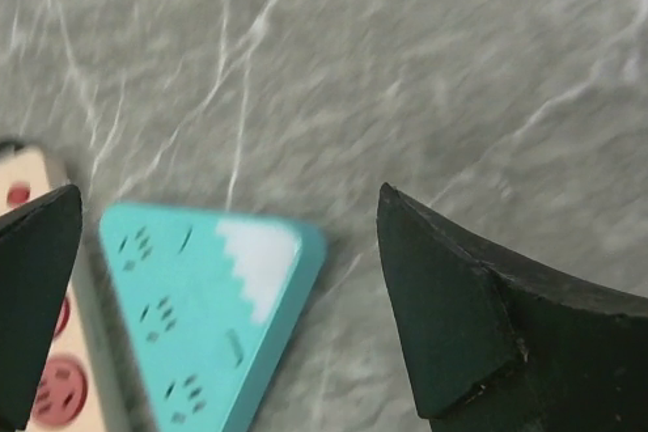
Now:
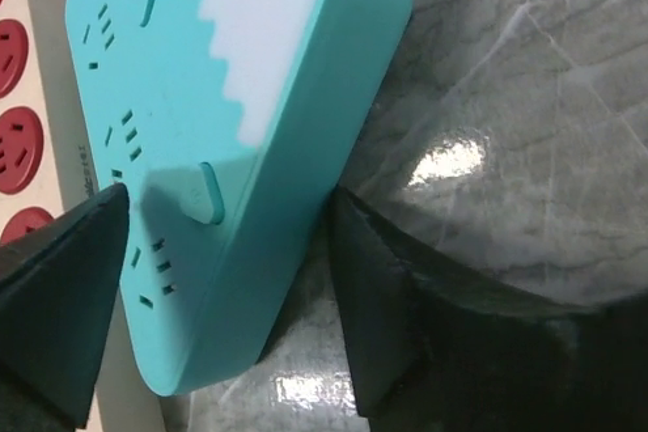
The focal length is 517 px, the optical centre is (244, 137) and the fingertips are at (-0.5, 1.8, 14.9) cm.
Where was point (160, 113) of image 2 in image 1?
[192, 302]
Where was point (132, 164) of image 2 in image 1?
[168, 330]
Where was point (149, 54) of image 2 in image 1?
[184, 268]
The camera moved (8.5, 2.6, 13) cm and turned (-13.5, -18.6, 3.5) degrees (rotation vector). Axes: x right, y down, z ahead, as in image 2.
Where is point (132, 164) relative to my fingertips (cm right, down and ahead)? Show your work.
Match in image 1: (168, 330)
Lens distortion: small
Corrected for the turn = (168, 330) rotated by (13.5, 18.6, -3.5) degrees = (345, 199)
Shift in x = 345 - 132 = 213 px
Pixels from centre = 345 - 244 = 101 px
Depth = (focal length · move right - pixels from centre · move ahead) / shift = (517 · 8.5 - 101 · 13) / 213 = (4394.5 - 1313) / 213 = 3081.5 / 213 = 14.5 cm
Right of the camera = (x - centre x) · depth / focal length = (132 - 244) · 14.5 / 517 = -3.1 cm
Down from the camera = (y - centre y) · depth / focal length = (164 - 137) · 14.5 / 517 = 0.8 cm
Offset = (right, down, depth) - fingertips = (-3.1, 0.8, 14.5) - (-0.5, 1.8, 14.9) = (-2.6, -1.0, -0.4) cm
Is that point where the fingertips would close? maybe
